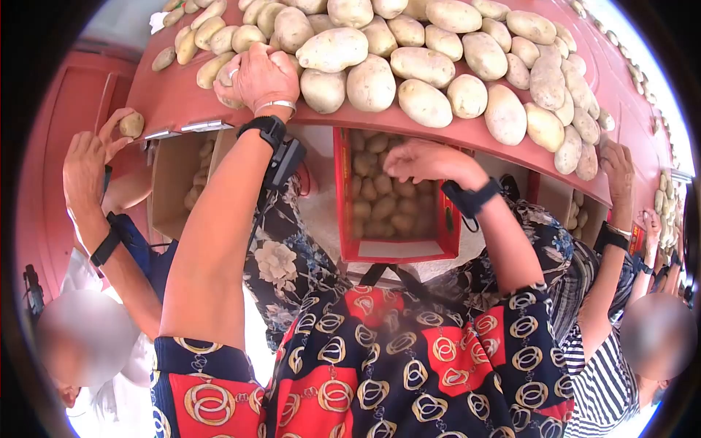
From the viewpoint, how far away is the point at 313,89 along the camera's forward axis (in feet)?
0.72

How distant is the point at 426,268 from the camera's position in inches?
29.61

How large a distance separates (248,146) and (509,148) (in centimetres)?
34.3

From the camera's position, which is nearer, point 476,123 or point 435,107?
point 435,107

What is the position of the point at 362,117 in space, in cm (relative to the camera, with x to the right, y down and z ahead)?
(0.5, -15.3, 26.9)

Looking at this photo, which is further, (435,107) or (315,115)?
(315,115)

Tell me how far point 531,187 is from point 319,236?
0.79 meters

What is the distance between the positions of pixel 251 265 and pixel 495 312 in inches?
13.27

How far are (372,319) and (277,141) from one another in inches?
9.72

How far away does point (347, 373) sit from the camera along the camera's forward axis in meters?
0.18

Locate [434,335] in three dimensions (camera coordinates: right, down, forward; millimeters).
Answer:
(88, 116, 228)

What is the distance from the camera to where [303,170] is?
622 mm

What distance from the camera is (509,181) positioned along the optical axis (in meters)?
0.63

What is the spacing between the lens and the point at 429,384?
0.18 m

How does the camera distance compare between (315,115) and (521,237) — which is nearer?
(521,237)

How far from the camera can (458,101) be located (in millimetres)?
224

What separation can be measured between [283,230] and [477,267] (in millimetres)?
334

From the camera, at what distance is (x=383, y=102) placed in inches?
9.07

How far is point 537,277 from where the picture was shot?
0.734 feet

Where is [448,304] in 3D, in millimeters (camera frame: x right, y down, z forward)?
(164, 128, 372)

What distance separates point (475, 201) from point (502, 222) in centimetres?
4.5
